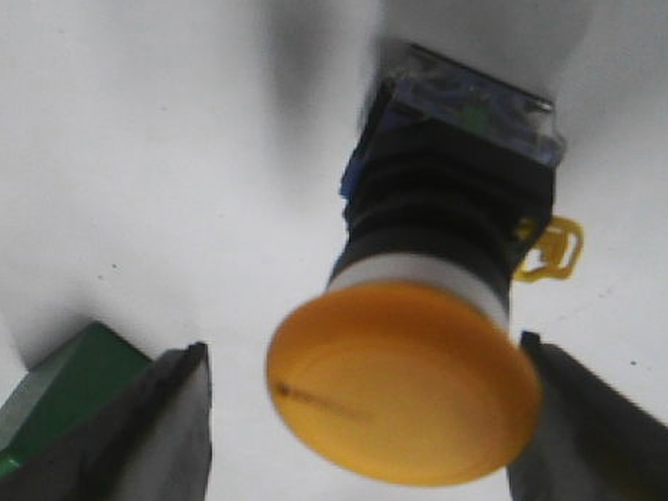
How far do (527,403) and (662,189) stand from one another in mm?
78

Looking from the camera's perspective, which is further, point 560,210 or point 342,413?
point 560,210

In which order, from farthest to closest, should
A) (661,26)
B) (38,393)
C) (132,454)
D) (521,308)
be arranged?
(38,393) → (521,308) → (661,26) → (132,454)

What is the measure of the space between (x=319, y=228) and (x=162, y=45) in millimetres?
55

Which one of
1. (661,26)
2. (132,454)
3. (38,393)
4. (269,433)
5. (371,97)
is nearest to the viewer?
(132,454)

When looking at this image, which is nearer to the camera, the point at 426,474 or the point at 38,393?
the point at 426,474

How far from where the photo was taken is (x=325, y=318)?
3.42 inches

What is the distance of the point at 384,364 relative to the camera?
0.281 feet

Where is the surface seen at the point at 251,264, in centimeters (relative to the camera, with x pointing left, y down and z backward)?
(2.2, 0.4, -18.7)

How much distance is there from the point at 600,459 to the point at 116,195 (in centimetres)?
13.9

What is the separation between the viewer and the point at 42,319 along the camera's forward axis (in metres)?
0.224

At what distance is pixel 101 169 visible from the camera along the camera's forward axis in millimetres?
178

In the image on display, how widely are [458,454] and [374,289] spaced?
0.026 meters

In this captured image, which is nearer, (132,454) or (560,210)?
(132,454)

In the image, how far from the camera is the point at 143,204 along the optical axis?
18.2 centimetres

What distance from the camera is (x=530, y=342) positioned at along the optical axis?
0.382 ft

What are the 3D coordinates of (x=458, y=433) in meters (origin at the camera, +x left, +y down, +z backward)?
(-0.016, 0.023, -0.091)

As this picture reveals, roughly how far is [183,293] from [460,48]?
106mm

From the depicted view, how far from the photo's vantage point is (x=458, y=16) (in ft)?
0.430

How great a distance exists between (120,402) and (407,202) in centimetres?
4.9

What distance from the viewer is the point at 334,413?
0.094 meters

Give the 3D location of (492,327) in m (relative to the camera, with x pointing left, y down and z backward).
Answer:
(-0.019, 0.009, -0.086)

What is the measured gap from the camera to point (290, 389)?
0.093 metres
